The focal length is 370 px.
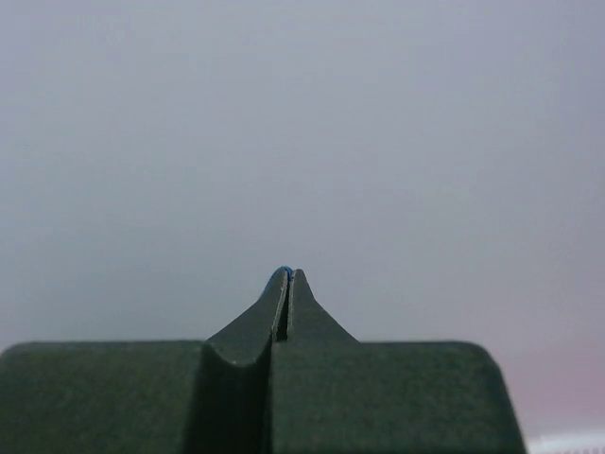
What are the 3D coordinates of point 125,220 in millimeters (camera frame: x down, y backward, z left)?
(-8, -362, 176)

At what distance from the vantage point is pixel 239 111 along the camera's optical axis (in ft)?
1.031

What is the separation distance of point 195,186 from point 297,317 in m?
0.271

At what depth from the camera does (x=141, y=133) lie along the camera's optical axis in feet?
1.079

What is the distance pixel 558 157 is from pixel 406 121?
0.439 feet

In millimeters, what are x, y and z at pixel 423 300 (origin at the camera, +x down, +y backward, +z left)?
(72, -375, -119)

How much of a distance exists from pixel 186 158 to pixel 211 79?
7.2 centimetres

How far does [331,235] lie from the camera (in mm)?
352

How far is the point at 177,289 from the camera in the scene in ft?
1.302

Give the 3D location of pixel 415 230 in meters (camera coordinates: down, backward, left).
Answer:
(0.001, -0.344, -0.102)

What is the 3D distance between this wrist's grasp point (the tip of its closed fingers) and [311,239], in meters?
0.207

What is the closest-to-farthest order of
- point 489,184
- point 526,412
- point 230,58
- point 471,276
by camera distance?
point 230,58
point 489,184
point 471,276
point 526,412

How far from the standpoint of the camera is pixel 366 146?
31.9 cm

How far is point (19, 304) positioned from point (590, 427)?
2.328 feet

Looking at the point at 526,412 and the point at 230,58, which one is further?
the point at 526,412

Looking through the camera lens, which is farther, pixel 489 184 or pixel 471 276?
pixel 471 276

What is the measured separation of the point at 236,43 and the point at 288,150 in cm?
9.5

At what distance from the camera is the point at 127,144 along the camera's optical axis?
13.08 inches

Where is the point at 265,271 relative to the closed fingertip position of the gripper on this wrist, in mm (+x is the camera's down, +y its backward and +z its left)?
(24, -227, 34)

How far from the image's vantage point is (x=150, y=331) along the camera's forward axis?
16.95 inches

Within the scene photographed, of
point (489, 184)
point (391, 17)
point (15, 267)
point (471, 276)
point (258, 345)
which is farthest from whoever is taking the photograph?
point (15, 267)

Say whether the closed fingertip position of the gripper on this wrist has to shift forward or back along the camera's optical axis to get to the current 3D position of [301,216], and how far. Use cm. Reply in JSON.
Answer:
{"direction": "forward", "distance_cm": 19.6}

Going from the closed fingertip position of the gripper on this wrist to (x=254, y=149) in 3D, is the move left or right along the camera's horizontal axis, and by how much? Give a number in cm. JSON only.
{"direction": "left", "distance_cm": 3.8}

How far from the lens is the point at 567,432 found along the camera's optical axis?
0.460 meters

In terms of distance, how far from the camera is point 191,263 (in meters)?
0.379

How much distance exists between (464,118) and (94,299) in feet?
1.379
